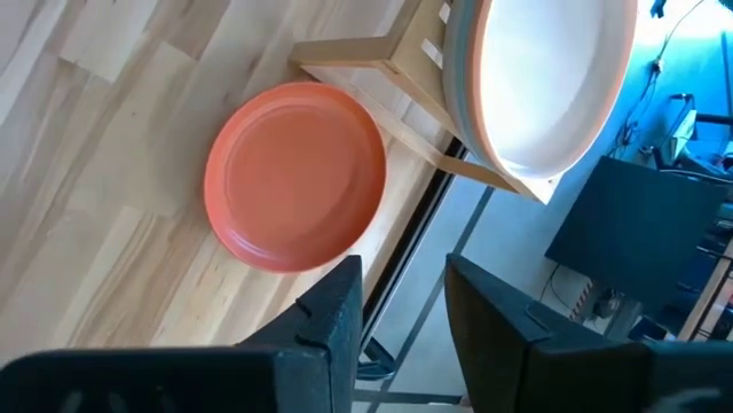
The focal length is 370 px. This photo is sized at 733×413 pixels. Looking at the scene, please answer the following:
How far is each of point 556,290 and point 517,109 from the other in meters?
2.93

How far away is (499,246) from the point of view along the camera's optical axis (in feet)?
7.37

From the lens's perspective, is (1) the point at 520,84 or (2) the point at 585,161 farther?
(2) the point at 585,161

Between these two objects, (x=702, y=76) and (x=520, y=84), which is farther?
(x=702, y=76)

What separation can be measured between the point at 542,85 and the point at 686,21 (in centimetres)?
349.0

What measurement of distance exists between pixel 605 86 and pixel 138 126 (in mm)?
395

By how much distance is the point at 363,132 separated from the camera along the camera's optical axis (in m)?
0.41

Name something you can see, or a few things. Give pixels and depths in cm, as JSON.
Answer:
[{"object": "red plate", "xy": [296, 174], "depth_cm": 39.0}]

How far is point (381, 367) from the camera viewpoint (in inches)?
21.11

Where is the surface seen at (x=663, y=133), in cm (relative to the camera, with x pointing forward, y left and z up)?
(310.4, -245.4, 61.8)

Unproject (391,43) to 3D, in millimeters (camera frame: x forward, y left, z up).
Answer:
(235, -11, 104)

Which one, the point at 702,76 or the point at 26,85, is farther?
the point at 702,76

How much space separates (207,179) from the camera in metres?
0.32

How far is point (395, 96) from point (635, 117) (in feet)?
9.90

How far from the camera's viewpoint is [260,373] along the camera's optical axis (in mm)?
35

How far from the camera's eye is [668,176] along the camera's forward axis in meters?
2.32

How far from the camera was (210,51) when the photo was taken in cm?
31.8

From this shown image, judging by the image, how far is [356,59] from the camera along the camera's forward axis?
26.2 centimetres
